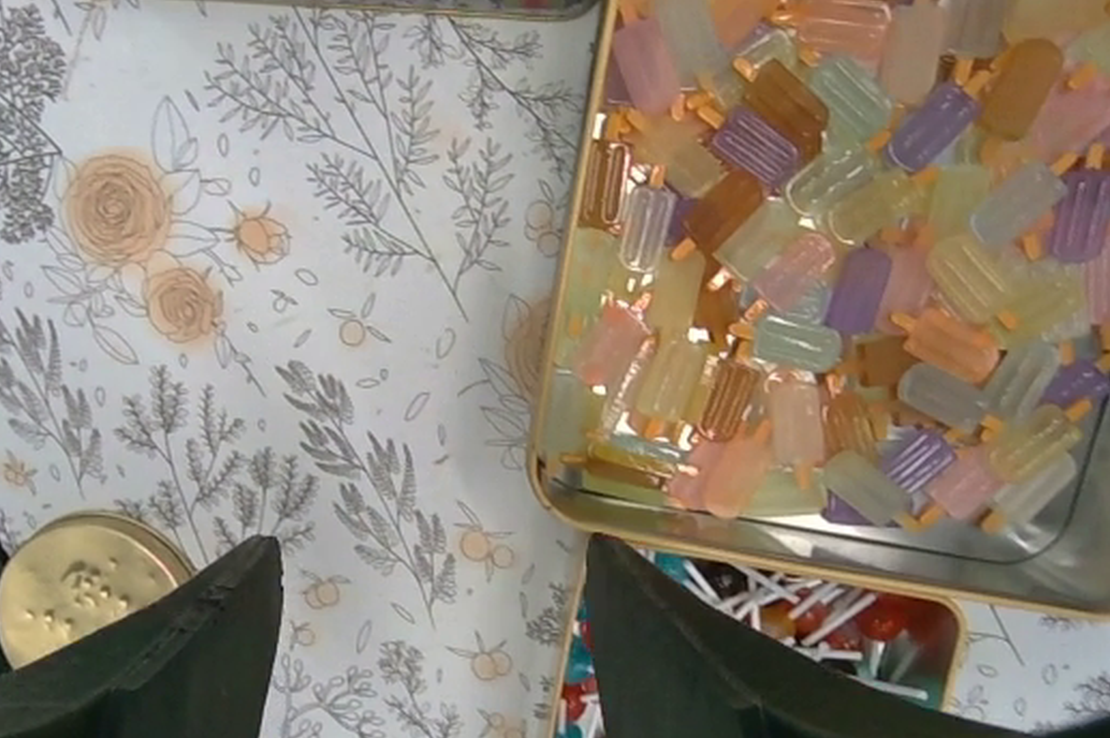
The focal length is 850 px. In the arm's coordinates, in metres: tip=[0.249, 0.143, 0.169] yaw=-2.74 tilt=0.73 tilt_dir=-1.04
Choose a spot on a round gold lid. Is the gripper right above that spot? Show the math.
Round gold lid: at (86, 591)
Going straight down, the gripper lands at: (487, 435)
Error right in the picture ~ -0.152 m
Error up in the picture ~ -0.063 m
Picture right, in the arm's axes = (cos(yaw), sin(yaw)) = (cos(-2.74), sin(-2.74)) = (-0.920, -0.391)
Picture up, in the arm's axes = (-sin(yaw), cos(yaw)) = (0.391, -0.920)
Move = error right * picture right + error up * picture up = -0.152 * (-0.920, -0.391) + (-0.063) * (0.391, -0.920) = (0.115, 0.117) m
Goal = tip + move = (0.249, 0.143) + (0.115, 0.117) = (0.364, 0.260) m
Distance to move = sqrt(0.115**2 + 0.117**2) = 0.164 m
Lined up (within 0.02 m)? 0.164 >= 0.02, so no
